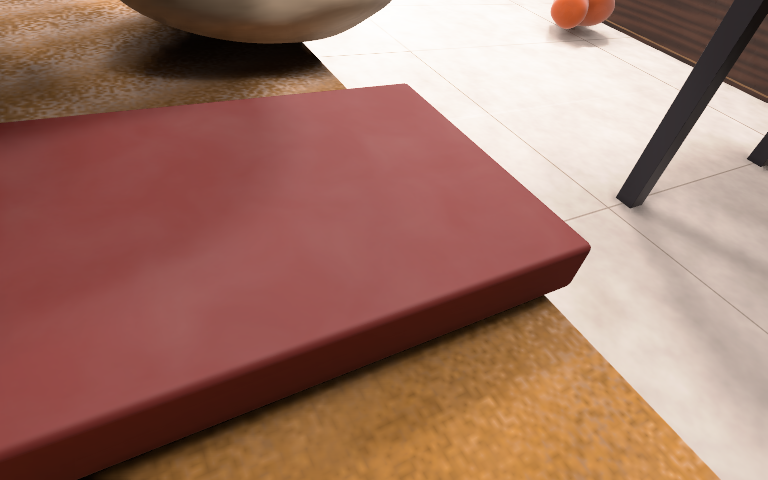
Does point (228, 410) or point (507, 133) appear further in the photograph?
point (507, 133)

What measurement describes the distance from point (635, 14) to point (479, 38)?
1135mm

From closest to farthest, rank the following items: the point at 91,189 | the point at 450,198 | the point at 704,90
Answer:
the point at 91,189, the point at 450,198, the point at 704,90

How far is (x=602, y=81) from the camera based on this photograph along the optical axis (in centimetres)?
225.9

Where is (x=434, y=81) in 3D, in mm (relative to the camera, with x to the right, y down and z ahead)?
(211, -662, 1966)

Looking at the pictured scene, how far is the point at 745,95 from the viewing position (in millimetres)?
2418

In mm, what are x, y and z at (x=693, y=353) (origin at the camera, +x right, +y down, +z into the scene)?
(702, 257, 1068)

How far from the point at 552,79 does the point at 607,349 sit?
60.45 inches

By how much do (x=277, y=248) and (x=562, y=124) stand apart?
72.49 inches

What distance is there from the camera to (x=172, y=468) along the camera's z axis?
0.181m

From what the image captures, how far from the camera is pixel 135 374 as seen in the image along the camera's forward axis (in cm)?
17.0

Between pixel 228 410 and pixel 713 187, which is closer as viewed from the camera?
pixel 228 410

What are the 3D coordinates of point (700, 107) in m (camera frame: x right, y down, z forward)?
(0.844, -0.353, 1.255)

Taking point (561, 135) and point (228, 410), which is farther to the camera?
point (561, 135)

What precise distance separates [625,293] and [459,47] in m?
1.579

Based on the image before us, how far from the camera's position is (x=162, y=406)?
167mm

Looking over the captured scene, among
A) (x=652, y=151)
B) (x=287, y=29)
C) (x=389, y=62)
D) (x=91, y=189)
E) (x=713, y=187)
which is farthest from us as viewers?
(x=389, y=62)

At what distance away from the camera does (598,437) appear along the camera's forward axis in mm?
217

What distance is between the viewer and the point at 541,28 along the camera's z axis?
2.751 meters

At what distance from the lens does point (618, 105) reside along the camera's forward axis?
2.070 meters

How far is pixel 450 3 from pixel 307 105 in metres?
2.886

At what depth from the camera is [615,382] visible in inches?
9.50

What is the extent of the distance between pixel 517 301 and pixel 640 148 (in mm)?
1816
